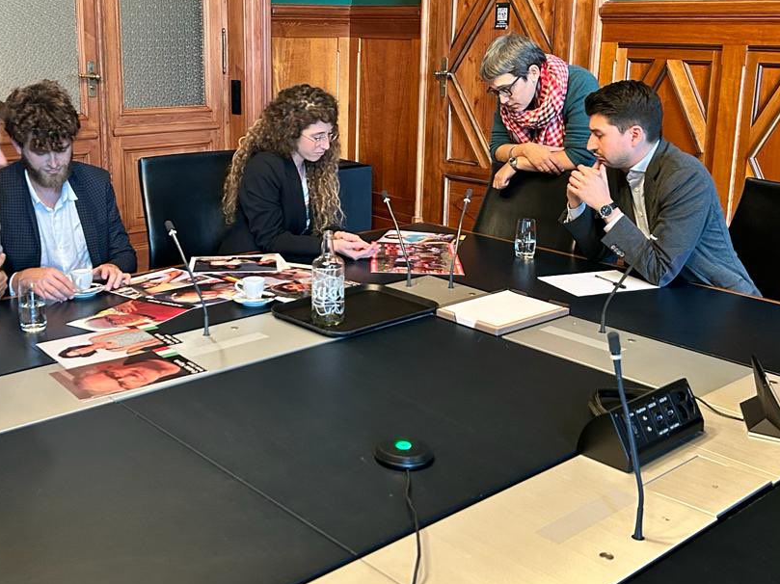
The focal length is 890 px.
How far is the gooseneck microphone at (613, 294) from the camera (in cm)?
190.3
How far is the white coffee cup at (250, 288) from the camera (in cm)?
205.3
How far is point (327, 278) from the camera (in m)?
1.901
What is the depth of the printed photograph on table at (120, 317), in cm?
195.4
